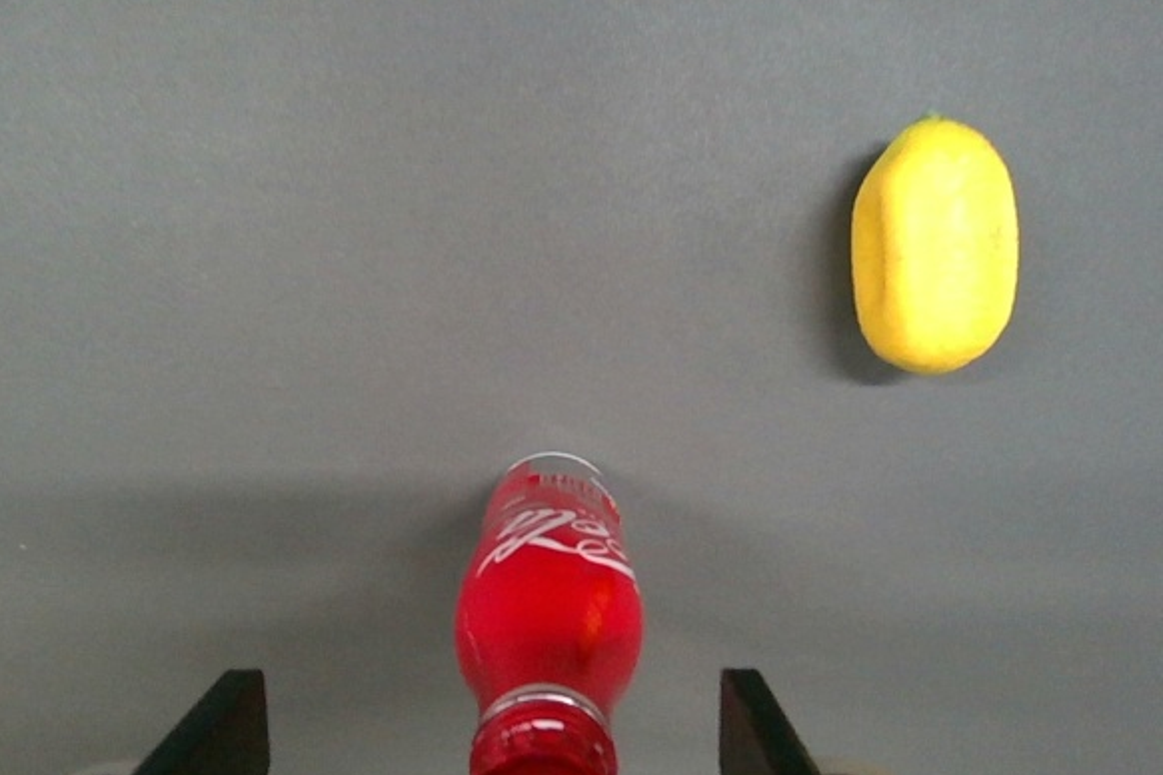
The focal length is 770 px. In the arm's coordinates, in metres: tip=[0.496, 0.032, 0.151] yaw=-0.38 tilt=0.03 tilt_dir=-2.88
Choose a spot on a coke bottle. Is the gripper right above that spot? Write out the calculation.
Coke bottle: pixel (548, 608)
Spot straight below the gripper: (484, 685)
Error right in the image ~ 0.013 m
Error up in the image ~ 0.007 m
Image right, in the arm's axes = (cos(yaw), sin(yaw)) = (cos(-0.38), sin(-0.38)) = (0.929, -0.371)
Image up, in the arm's axes = (-sin(yaw), cos(yaw)) = (0.371, 0.929)
Move = error right * image right + error up * image up = 0.013 * (0.929, -0.371) + 0.007 * (0.371, 0.929) = (0.015, 0.002) m
Goal = tip + move = (0.496, 0.032) + (0.015, 0.002) = (0.511, 0.034) m
Length of the move = sqrt(0.015**2 + 0.002**2) = 0.015 m
Lined up (within 0.02 m)? 0.015 < 0.02, so yes
